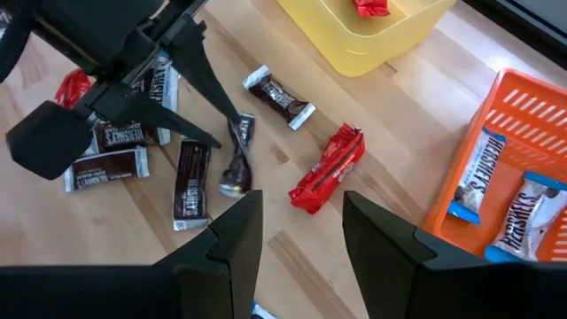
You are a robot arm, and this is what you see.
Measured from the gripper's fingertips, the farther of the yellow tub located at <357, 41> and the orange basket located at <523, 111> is the orange basket.
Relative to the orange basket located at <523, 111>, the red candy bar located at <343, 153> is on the left in the image.
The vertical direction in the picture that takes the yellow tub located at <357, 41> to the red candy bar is down.
